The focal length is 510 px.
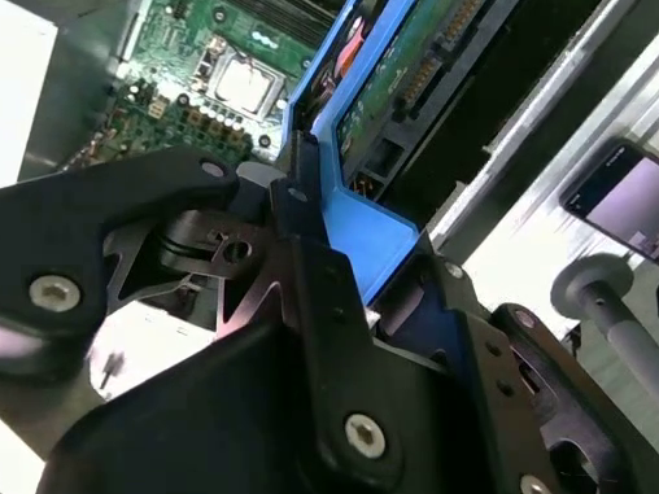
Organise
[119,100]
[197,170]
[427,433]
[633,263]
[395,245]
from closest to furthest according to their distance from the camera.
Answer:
[427,433] < [197,170] < [395,245] < [119,100] < [633,263]

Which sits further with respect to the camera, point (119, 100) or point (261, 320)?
point (119, 100)

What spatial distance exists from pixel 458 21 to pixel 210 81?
0.318 m

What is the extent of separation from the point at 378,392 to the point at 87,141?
0.425m

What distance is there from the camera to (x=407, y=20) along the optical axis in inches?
5.33

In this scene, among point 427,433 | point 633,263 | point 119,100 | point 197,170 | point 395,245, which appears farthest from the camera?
point 633,263

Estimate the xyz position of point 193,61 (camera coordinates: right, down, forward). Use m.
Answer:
(-0.107, -0.147, 0.395)

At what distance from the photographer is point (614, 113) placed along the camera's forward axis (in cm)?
44.2

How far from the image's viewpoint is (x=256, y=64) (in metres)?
0.392

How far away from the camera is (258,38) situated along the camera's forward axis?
380mm

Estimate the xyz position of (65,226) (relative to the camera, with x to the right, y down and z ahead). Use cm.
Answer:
(-4.0, -0.3, 7.6)

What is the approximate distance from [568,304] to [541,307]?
2.7 centimetres

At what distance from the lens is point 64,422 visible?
0.212 ft

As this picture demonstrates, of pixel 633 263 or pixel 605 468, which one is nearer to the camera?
pixel 605 468

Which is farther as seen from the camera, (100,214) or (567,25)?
(567,25)

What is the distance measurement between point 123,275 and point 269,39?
1.096 ft

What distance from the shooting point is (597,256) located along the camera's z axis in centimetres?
52.2

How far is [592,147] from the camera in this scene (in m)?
0.458

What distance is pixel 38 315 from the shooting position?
6.2 cm

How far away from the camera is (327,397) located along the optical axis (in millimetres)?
68

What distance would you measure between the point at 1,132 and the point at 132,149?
0.520ft

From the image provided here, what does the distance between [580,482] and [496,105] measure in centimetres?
8.0

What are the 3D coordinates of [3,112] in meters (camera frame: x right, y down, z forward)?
(-0.181, -0.075, 0.272)
